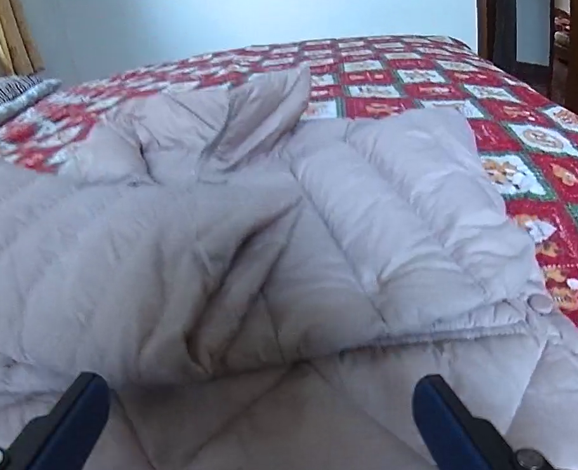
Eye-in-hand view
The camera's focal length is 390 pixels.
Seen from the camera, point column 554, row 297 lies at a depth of 0.189m.
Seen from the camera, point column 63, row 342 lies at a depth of 0.147m.
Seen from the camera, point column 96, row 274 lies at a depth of 0.166m.
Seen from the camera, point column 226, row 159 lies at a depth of 0.319m.
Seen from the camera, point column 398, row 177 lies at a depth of 0.209m.
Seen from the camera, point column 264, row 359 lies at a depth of 0.155m.
